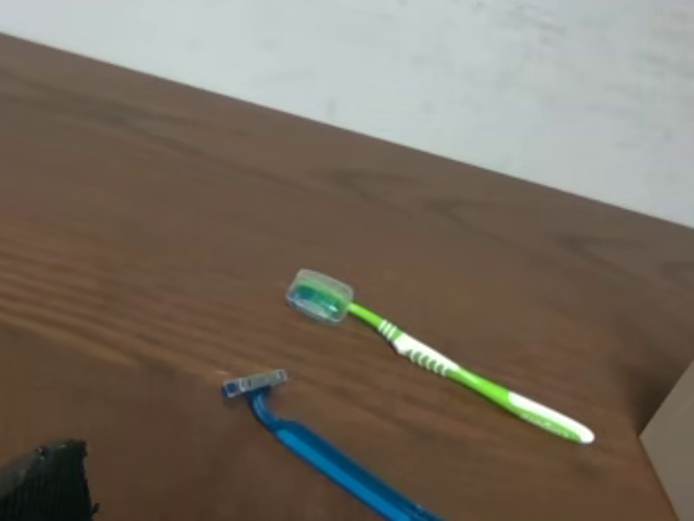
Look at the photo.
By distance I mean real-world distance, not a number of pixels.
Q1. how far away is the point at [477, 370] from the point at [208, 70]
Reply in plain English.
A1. From the point at [208, 70] to the point at [477, 370] it is 0.380 meters.

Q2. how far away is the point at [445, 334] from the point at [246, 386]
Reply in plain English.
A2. From the point at [246, 386] to the point at [445, 334] it is 0.136 meters.

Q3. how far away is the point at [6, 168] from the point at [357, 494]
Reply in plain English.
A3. From the point at [357, 494] to the point at [6, 168] it is 0.311 meters.

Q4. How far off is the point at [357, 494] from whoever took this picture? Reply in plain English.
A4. By my estimate, the point at [357, 494] is 0.285 meters from the camera.

